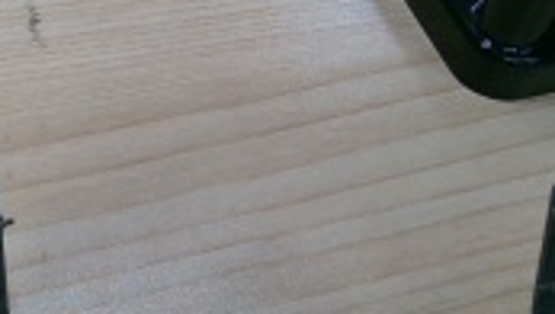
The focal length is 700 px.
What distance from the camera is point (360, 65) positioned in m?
0.18

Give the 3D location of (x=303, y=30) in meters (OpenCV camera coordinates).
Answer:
(0.006, -0.034, 0.189)

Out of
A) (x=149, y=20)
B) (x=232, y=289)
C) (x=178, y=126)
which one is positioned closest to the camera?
(x=232, y=289)

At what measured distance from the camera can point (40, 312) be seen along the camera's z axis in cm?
13.4

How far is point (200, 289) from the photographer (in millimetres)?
141

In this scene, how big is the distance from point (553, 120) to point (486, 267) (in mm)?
48

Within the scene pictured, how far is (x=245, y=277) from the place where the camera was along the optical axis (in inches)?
5.66

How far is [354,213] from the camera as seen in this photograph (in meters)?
0.16

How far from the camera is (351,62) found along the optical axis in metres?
0.18

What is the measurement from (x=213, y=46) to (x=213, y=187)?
4.5 centimetres

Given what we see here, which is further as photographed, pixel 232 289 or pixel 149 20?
pixel 149 20

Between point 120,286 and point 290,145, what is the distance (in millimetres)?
53

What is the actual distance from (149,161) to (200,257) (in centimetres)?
2.8

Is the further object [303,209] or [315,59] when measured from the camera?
[315,59]

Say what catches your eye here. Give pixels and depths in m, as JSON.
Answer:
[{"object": "red-topped shelf stand", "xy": [479, 43], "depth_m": 0.176}]

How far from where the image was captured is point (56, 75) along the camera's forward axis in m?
0.17

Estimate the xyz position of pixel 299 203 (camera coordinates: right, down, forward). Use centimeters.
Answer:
(0.5, 1.0, 15.7)

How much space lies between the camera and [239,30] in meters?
0.19
